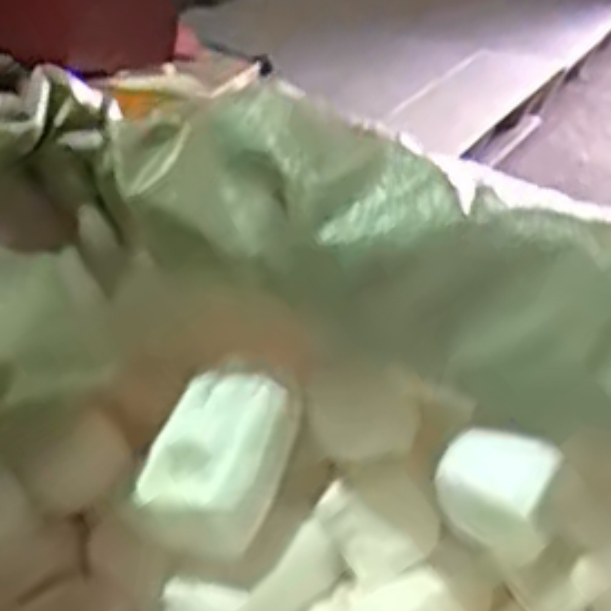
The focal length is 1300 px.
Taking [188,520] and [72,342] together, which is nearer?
[72,342]

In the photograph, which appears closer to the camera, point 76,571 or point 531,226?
point 531,226

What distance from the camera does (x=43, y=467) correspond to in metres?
0.708

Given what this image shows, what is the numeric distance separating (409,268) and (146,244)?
13.2cm

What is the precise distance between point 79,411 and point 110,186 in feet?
0.497

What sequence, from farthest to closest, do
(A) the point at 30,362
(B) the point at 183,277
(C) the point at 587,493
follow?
(B) the point at 183,277
(C) the point at 587,493
(A) the point at 30,362

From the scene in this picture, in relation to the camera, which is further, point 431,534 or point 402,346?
point 431,534

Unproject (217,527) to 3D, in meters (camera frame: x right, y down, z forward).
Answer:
(-0.042, 0.107, 0.621)

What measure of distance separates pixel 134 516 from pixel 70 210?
14.9 cm

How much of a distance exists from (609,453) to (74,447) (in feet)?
0.966

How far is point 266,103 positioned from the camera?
2.060 feet

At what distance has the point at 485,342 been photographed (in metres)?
0.593

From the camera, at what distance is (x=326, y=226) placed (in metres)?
0.602

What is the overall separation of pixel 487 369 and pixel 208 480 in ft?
0.465

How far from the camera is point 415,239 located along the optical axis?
60.5 centimetres

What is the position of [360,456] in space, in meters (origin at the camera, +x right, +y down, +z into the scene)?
(0.030, 0.082, 0.707)

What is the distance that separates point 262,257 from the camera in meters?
0.616

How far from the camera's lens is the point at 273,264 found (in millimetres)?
617

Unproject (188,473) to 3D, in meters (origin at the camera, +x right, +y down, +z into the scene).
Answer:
(-0.057, 0.082, 0.631)

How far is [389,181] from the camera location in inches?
23.90

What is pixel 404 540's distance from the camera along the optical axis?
682mm

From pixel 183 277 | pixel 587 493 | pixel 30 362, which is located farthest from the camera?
pixel 183 277

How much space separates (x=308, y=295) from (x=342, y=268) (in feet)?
0.071
